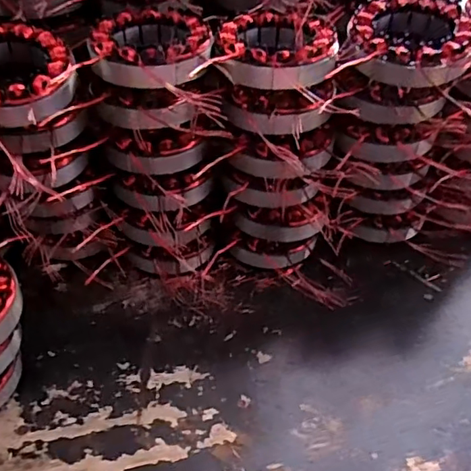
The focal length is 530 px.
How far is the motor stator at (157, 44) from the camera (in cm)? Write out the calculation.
Endpoints: (87, 47), (211, 47)
Real size ≈ 8.9 cm
Size in the image = 211 - 87 = 124 px
Depth = focal length × real size / size in the image = 530 × 8.9 / 124 = 38.0 cm
